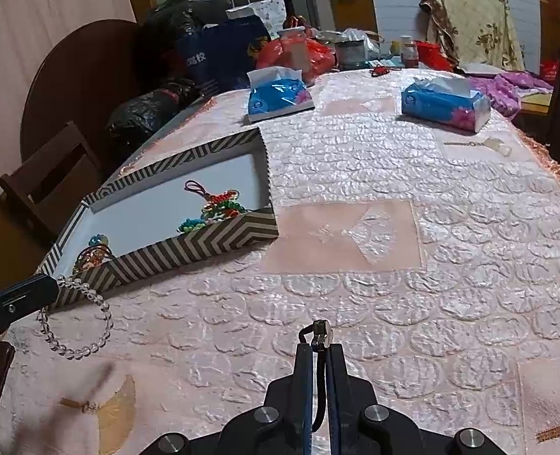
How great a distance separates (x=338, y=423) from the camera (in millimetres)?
69

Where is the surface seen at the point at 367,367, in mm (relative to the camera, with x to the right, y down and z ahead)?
(54, 87, 172)

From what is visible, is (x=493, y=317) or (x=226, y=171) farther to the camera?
(x=226, y=171)

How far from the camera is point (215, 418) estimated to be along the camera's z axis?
0.551 ft

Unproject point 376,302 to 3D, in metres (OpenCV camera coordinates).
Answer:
(0.069, 0.054, 0.209)

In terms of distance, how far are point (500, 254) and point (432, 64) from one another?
172.5 cm

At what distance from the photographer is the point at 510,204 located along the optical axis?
253 millimetres

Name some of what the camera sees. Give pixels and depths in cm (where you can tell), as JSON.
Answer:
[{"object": "clear bead bracelet", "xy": [76, 320]}, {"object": "bench", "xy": [458, 271], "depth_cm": 21.0}]

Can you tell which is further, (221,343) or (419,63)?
(419,63)

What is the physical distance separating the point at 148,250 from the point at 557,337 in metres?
0.36

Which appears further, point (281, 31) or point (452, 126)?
point (281, 31)

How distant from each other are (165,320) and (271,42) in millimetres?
850

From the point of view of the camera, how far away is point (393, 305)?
0.20 m

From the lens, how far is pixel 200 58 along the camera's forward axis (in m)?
0.89

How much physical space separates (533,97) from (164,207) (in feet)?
7.70

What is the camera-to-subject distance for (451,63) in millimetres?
2143

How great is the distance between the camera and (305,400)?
0.264ft

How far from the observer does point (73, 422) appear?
0.594 feet
